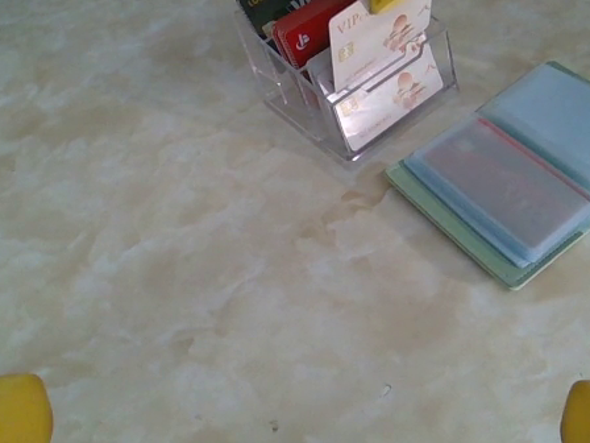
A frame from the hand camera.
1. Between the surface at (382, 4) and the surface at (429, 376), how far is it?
19.5 cm
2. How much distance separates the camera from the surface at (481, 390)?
24.8 cm
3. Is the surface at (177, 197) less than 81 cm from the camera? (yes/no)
yes
